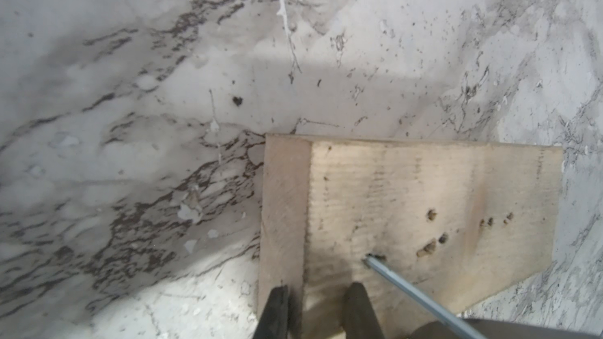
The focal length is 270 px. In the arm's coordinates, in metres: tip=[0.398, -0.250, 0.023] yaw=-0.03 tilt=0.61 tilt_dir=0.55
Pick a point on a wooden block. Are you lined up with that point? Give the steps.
Wooden block: pixel (447, 206)
Where the gripper would land if it went straight down: (306, 297)
Error right in the picture ≈ 0.053 m
Error up in the picture ≈ 0.026 m
Picture right, in the arm's axes = (cos(yaw), sin(yaw)) = (cos(-0.03), sin(-0.03)) = (1.000, -0.030)
Picture up, in the arm's axes = (-sin(yaw), cos(yaw)) = (0.030, 1.000)
Move = error right × picture right + error up × picture up = 0.053 × (1.000, -0.030) + 0.026 × (0.030, 1.000) = (0.054, 0.024) m
Goal = tip + move = (0.398, -0.250) + (0.054, 0.024) = (0.452, -0.226) m
Length of the move = √(0.054² + 0.024²) = 0.059 m
Lined up (within 0.02 m)? 0.059 ≥ 0.02, so no
